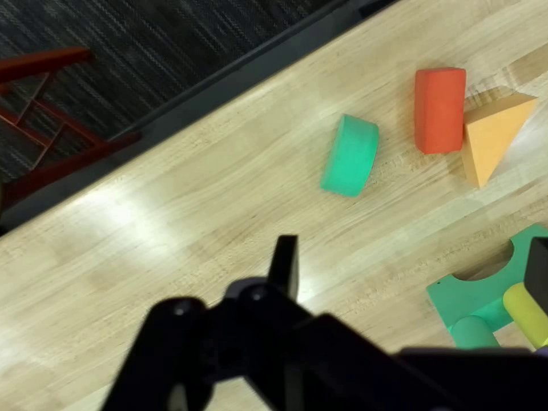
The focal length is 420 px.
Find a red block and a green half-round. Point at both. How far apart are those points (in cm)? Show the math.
Red block: at (440, 111), depth ~ 38.5 cm
Green half-round: at (350, 154), depth ~ 39.4 cm
Gap across the image ~ 9.1 cm
Depth gap = 39.4 - 38.5 = 0.9 cm
Total distance = sqrt(gap across the image**2 + depth gap**2) = sqrt(9.1**2 + 0.9**2) = 9.1 cm
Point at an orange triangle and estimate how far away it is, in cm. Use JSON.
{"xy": [498, 135], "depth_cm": 40.2}
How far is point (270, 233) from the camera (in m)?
0.46
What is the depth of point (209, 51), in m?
1.30
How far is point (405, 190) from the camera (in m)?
0.46
